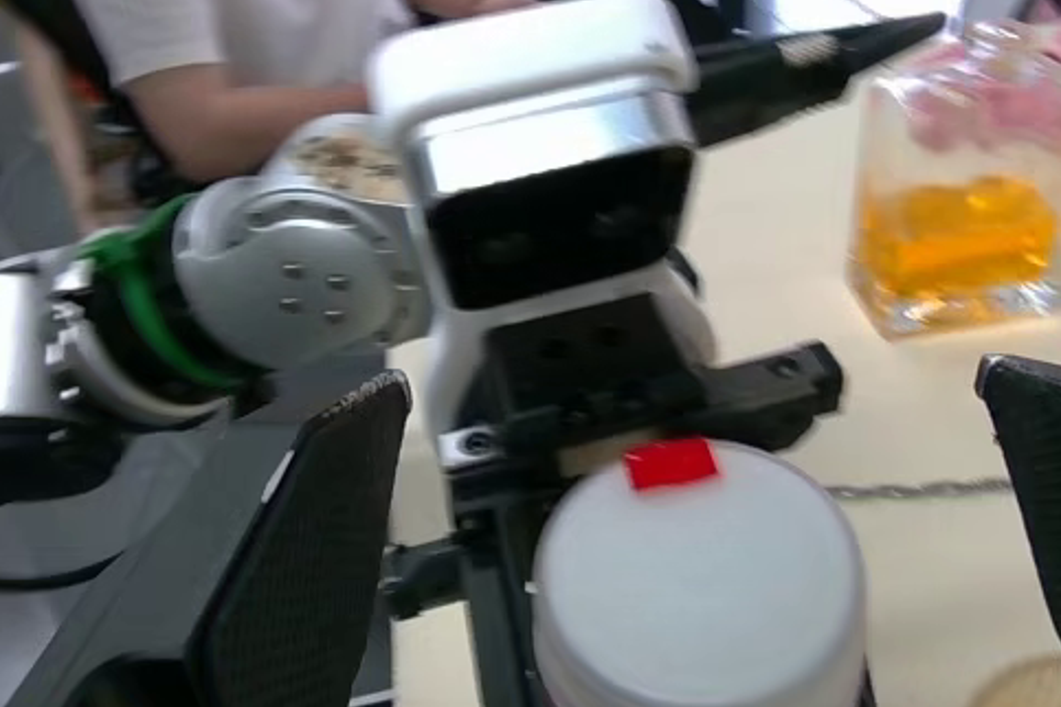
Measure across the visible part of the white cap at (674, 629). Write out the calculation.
True size ≈ 3.3 cm
Edges: (534, 629), (864, 629)
Apparent size = 864 - 534 = 330 px
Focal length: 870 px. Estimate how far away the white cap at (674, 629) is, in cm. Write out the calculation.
Distance from the camera = focal length * true size / apparent size = 870 * 3.3 / 330 = 8.7 cm
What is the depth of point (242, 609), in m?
0.063
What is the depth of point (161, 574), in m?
0.062
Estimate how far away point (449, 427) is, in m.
0.175
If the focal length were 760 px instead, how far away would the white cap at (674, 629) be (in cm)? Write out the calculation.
Distance from the camera = focal length * true size / apparent size = 760 * 3.3 / 330 = 7.6 cm
